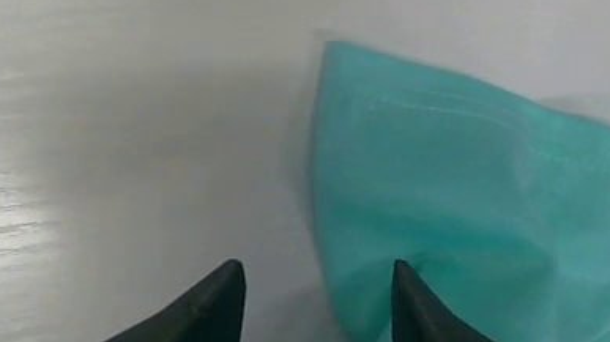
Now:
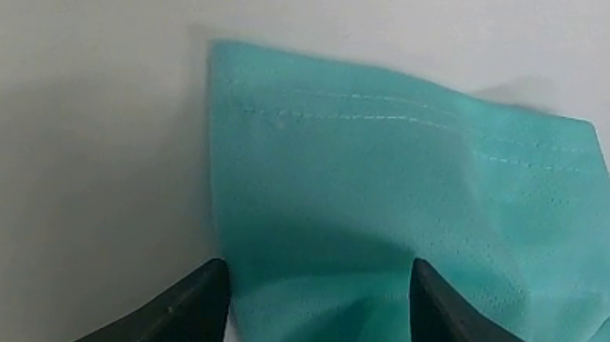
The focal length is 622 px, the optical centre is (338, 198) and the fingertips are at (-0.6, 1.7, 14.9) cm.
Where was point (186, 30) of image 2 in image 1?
[311, 33]
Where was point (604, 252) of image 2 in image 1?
out of view
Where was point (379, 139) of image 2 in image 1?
[448, 128]
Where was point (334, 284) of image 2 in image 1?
[399, 236]
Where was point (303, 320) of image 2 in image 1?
[372, 260]
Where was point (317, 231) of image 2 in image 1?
[391, 192]
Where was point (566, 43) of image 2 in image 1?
out of view
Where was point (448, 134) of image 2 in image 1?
[508, 131]
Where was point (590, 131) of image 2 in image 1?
out of view
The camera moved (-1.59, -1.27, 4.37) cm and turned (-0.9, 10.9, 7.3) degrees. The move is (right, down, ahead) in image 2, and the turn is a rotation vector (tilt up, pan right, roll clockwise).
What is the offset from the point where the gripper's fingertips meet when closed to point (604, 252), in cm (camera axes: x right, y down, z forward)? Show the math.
In image 1: out of view, so can't triangulate
Depth ≈ 20.4 cm
Right of the camera = (x − centre x) × depth / focal length = (604 − 338) × 20.4 / 622 = 8.7 cm
Down from the camera = (y − centre y) × depth / focal length = (252 − 198) × 20.4 / 622 = 1.8 cm
Offset = (right, down, depth) − fingertips = (8.7, 1.8, 20.4) − (-0.6, 1.7, 14.9) = (9.3, 0.1, 5.5) cm
Would the fingertips close on that exact spot? no
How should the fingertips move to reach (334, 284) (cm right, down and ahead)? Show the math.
In image 1: (399, 236)
Lens distortion: small
Corrected for the turn = (399, 236) rotated by (0.9, -10.9, -7.3) degrees = (284, 226)
Disparity in y = 226 − 284 = -58 px
Pixels from centre = 226 − 198 = 28 px
Depth = (focal length × move down − pixels from centre × move ahead) / disparity = (622 × (-1.27) − 28 × 4.37) / (-58) = (-789.94 − 122.36) / (-58) = -912.3 / (-58) = 15.7 cm
Right of the camera = (x − centre x) × depth / focal length = (334 − 338) × 15.7 / 622 = -0.1 cm
Down from the camera = (y − centre y) × depth / focal length = (284 − 198) × 15.7 / 622 = 2.2 cm
Offset = (right, down, depth) − fingertips = (-0.1, 2.2, 15.7) − (-0.6, 1.7, 14.9) = (0.5, 0.5, 0.8) cm
Would the fingertips close on that exact spot? yes
